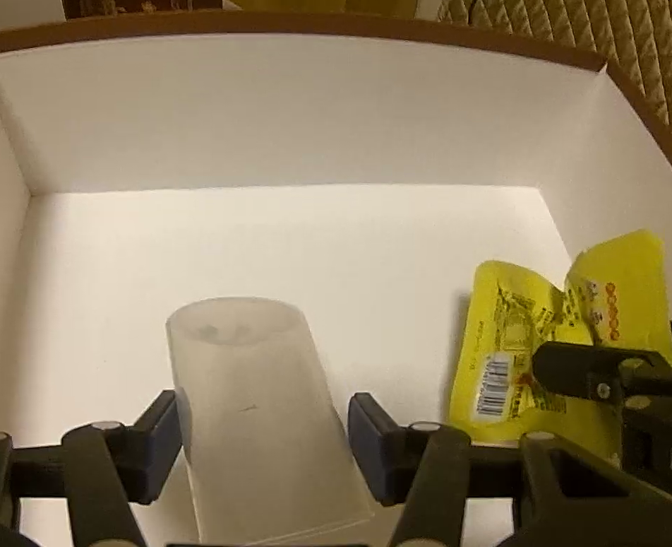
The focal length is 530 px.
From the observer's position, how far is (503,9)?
0.639 m

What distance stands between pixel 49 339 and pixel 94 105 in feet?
0.392

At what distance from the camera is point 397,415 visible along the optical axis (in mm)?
244

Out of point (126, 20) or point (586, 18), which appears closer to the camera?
point (126, 20)

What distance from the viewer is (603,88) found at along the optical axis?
10.44 inches

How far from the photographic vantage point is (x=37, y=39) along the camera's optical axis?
0.194 m

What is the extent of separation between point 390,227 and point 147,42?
0.554 feet

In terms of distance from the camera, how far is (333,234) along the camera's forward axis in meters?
0.296

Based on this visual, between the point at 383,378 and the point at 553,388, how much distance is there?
0.093 meters

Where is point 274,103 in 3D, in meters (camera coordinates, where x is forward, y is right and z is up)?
(0.255, -0.029, 0.086)

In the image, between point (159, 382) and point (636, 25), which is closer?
point (159, 382)

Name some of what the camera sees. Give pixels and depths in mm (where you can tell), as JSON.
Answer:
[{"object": "clear plastic cup", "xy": [258, 391]}, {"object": "packet", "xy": [512, 348], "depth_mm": 208}]

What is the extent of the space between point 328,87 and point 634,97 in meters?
0.170

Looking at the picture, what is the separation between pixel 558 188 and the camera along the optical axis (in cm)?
32.5

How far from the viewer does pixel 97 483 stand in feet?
0.239

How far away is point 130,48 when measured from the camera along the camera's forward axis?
211mm

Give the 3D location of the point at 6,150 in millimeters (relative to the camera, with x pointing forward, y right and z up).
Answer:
(228, -168, 65)

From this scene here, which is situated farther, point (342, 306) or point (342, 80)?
point (342, 306)
